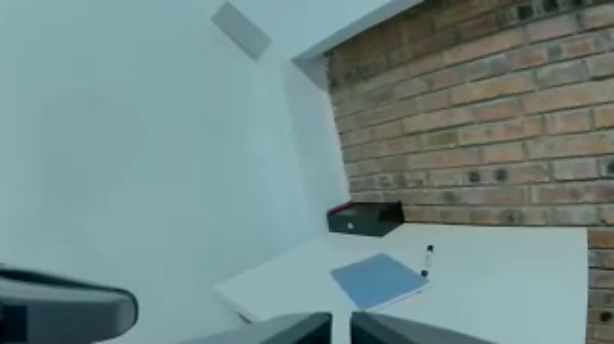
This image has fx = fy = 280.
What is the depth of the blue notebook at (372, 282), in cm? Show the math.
Real size ≈ 16.0 cm
Endpoints: (343, 292), (411, 269)
Size in the image = sqrt((411 - 343)^2 + (292 - 269)^2) = 72 px
Depth = focal length * real size / size in the image = 280 * 16.0 / 72 = 62.2 cm
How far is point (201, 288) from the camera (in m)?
0.850
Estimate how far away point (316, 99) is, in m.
1.073
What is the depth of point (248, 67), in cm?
103.2
